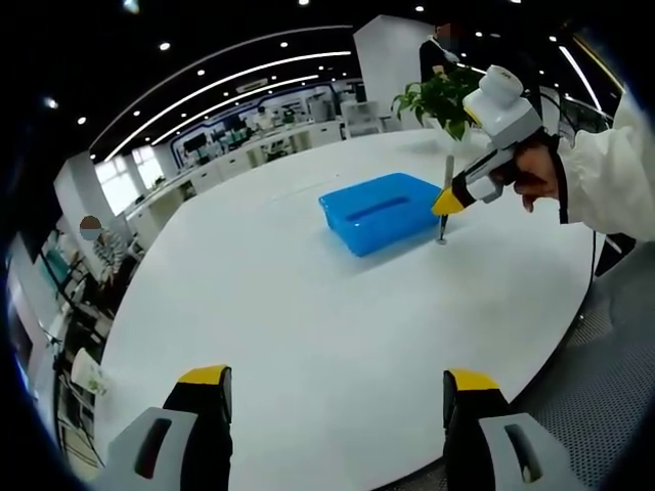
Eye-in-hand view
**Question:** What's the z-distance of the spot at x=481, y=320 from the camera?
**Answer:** around 18 centimetres

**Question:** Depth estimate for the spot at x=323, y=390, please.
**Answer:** around 17 centimetres

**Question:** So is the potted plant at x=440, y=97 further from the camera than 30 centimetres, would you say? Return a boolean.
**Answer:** true

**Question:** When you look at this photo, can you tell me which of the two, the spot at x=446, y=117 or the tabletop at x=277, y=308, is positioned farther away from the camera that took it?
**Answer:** the spot at x=446, y=117

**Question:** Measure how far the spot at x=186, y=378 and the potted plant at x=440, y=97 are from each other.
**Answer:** around 79 centimetres

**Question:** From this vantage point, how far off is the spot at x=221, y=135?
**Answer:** around 408 centimetres

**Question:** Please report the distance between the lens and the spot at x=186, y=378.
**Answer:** around 7 centimetres

